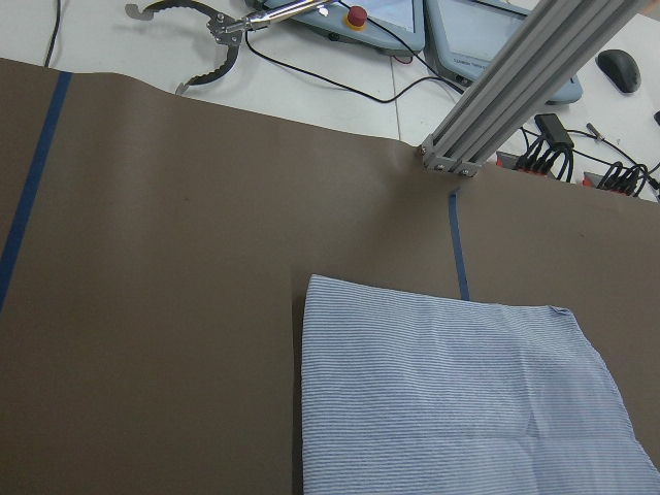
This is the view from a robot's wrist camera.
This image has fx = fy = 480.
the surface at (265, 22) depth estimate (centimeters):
66.3
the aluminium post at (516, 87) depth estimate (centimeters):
43.4
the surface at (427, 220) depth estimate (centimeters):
51.0
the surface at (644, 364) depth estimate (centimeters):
52.4
